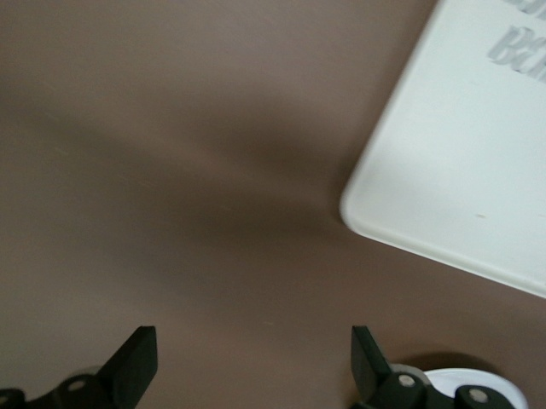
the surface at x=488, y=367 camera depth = 426 millimetres
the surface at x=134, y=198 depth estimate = 315 millimetres
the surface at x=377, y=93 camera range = 281 millimetres
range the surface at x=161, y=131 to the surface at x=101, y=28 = 88 millimetres
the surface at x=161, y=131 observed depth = 290 millimetres
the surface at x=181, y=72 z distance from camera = 270 millimetres
